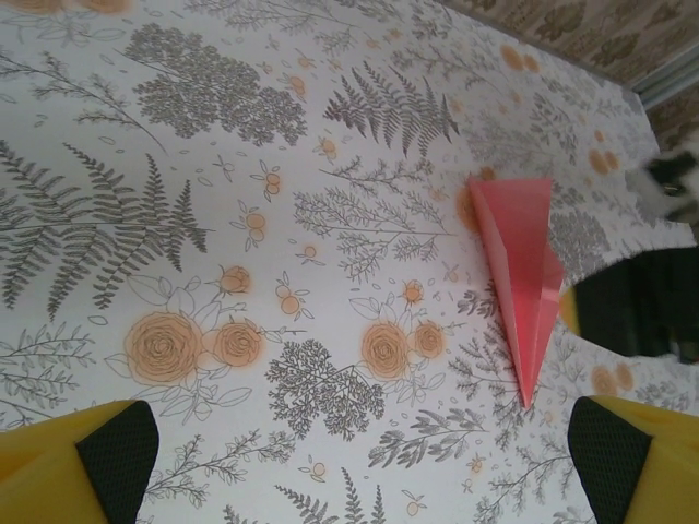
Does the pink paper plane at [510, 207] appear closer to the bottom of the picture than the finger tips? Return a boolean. False
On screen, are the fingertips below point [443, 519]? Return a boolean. False
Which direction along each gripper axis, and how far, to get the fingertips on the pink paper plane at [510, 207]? Right 14.1 cm, then down 5.2 cm, then forward 30.2 cm
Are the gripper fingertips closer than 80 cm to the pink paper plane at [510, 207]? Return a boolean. True
